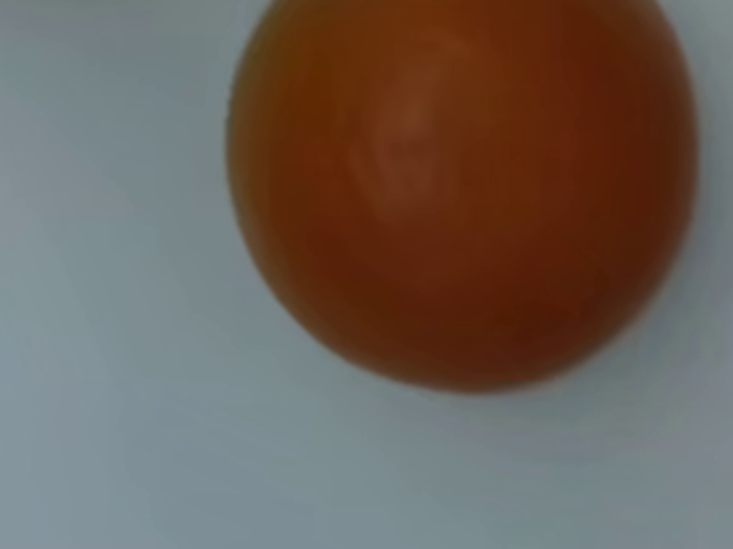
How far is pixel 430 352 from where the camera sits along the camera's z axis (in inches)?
8.34

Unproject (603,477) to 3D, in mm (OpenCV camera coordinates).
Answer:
(39, 34, 249)

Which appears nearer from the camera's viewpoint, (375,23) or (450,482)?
(375,23)

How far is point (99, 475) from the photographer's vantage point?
9.84 inches

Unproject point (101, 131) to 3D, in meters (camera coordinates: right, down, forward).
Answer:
(-0.042, -0.023, 0.238)

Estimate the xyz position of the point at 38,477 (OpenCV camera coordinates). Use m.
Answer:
(-0.055, 0.034, 0.250)

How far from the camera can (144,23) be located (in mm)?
235

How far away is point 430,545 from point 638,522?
0.035 meters

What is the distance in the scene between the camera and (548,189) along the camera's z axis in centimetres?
20.2

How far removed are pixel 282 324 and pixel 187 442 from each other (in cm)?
2.6

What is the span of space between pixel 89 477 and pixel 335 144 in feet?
0.266

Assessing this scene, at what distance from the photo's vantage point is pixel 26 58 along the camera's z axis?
236 millimetres

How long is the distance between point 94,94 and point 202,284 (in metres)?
0.034

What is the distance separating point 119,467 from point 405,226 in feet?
0.253

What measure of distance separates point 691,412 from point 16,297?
0.365 feet

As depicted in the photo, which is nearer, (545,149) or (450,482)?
(545,149)

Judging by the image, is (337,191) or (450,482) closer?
(337,191)

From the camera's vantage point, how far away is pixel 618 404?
24.7 cm

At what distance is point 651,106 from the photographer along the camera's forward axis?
0.211m

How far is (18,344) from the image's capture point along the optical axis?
24.5cm

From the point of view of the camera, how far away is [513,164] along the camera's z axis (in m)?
0.201
